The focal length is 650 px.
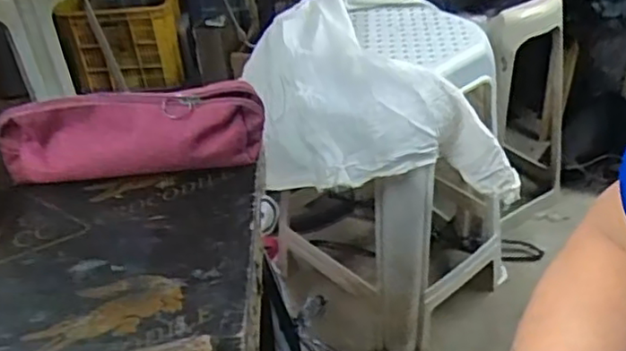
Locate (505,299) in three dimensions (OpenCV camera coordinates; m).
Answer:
(0.417, 0.268, 1.382)

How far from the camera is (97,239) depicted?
53.4 centimetres

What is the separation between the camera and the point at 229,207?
0.554 m

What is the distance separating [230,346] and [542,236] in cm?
124.8

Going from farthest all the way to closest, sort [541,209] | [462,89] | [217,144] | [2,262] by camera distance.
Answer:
[541,209] > [462,89] > [217,144] > [2,262]

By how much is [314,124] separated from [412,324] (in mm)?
461

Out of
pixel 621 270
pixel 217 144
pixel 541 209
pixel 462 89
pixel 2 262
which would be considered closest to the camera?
pixel 621 270

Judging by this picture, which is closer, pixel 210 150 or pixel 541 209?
pixel 210 150

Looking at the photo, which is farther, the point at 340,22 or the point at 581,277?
the point at 340,22

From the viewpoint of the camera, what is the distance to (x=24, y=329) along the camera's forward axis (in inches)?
18.08

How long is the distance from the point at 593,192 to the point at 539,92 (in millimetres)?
357

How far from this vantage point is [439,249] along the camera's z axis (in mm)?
1547

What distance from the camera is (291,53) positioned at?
108.9 centimetres

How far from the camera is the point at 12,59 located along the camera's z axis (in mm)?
1906

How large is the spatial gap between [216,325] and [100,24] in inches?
73.94

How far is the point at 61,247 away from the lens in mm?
524

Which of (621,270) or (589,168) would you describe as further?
(589,168)

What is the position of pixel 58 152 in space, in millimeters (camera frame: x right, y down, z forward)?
(-221, -19, 582)

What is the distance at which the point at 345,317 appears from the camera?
135.3 centimetres

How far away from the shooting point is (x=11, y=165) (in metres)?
0.600

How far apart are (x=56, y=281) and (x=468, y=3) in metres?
0.958

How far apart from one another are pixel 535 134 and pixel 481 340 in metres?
0.770

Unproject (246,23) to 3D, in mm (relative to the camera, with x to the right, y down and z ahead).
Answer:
(-231, -533, 2332)
